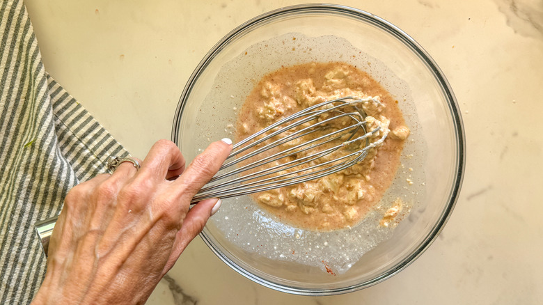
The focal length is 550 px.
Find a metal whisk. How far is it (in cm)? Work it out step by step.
Location: (288, 158)
Edge pixels: (43, 241), (380, 105)
Size in the image = √((380 - 43)² + (241 - 105)²) = 363 px
Physical size ≈ 26.5 cm
Depth = focal length × physical size / size in the image = 550 × 26.5 / 363 = 40.2 cm
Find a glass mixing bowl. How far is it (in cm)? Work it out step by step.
Location: (393, 75)
Edge pixels: (253, 19), (410, 261)
Size in the image = √((410 - 253)² + (261 - 19)²) = 288 px
Physical size ≈ 21.6 cm
Depth = focal length × physical size / size in the image = 550 × 21.6 / 288 = 41.2 cm
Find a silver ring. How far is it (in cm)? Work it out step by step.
Location: (119, 161)
Edge pixels: (107, 164), (138, 161)
Size in the image = √((138 - 107)² + (164 - 161)²) = 31 px
Physical size ≈ 2.1 cm
Depth = focal length × physical size / size in the image = 550 × 2.1 / 31 = 37.3 cm
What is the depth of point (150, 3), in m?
0.435
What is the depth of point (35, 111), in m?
0.409
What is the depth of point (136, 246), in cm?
31.9
